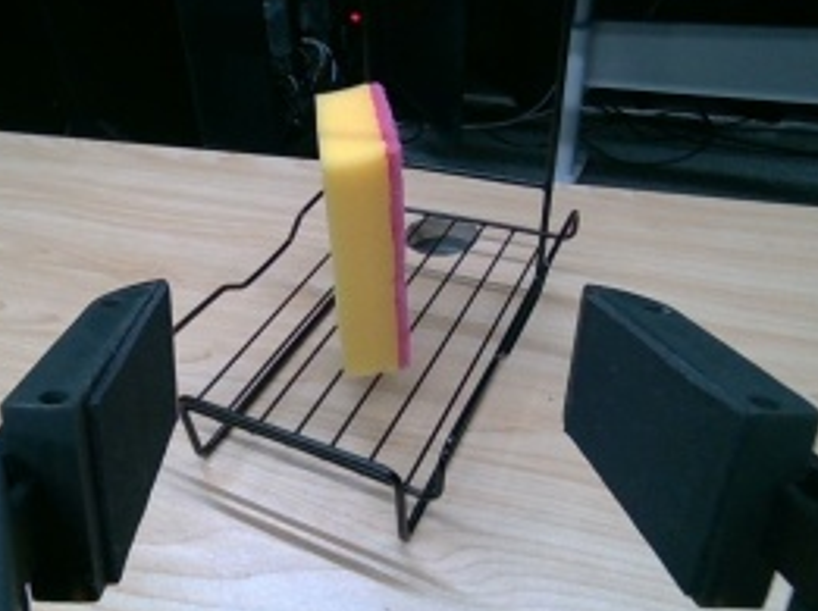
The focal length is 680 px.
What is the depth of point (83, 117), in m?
1.658
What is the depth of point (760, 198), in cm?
154.5
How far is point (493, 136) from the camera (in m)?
1.956
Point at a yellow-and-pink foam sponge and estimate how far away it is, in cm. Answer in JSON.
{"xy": [361, 227], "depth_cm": 26.2}
